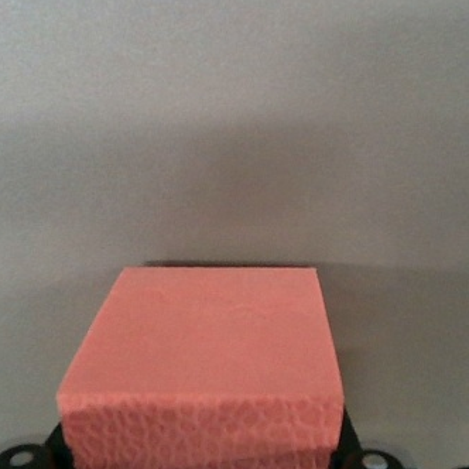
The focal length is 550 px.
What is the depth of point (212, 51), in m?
0.14
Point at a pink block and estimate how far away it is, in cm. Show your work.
Location: (201, 394)
Opposite edges: (60, 409), (342, 409)
Apparent size = 342 - 60 = 282 px
Physical size ~ 5.7 cm
Depth = focal length * physical size / apparent size = 550 * 5.7 / 282 = 11.1 cm
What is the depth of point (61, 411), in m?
0.11
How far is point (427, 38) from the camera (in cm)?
14.4
